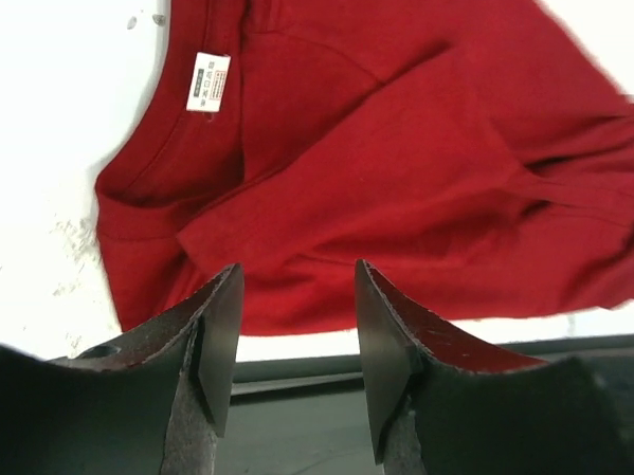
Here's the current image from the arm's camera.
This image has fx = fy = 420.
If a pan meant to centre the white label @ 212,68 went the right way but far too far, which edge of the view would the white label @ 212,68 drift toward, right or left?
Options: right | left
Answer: right
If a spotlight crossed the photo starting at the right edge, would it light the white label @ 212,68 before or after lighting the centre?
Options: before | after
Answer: after
